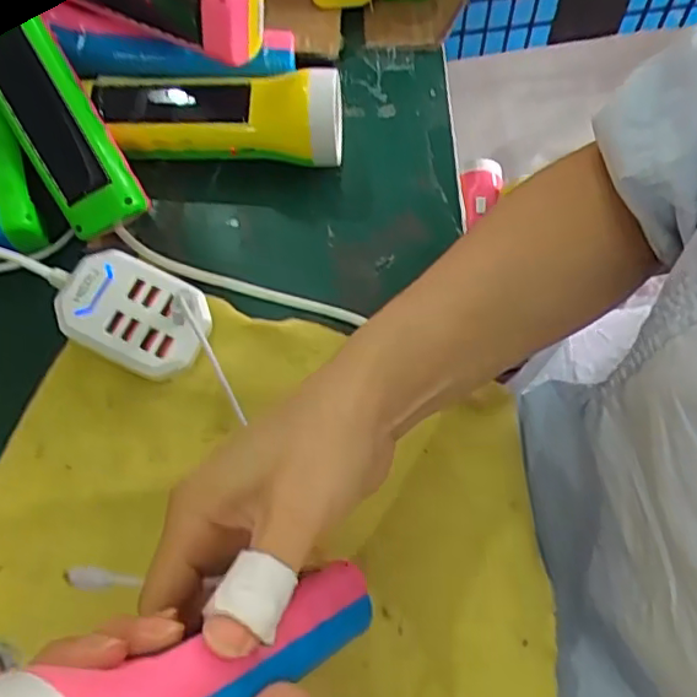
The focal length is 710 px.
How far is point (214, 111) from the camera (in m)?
0.398
